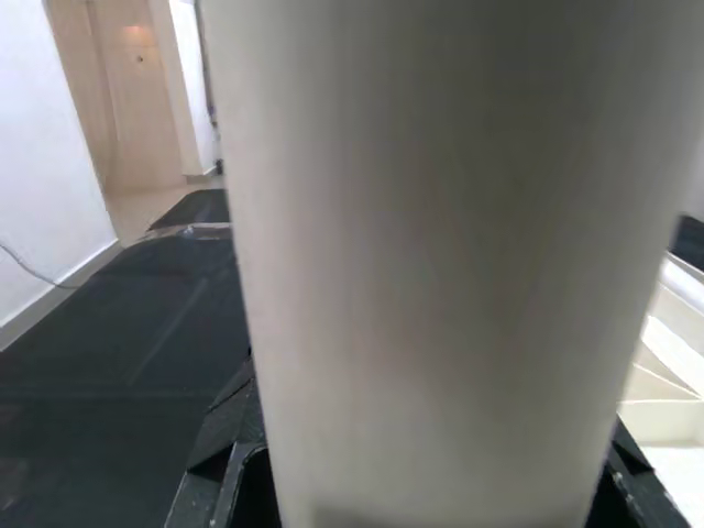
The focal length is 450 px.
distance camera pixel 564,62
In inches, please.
~1.6 inches

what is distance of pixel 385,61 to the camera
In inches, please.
~1.7 inches

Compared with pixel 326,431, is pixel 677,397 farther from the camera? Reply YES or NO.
YES

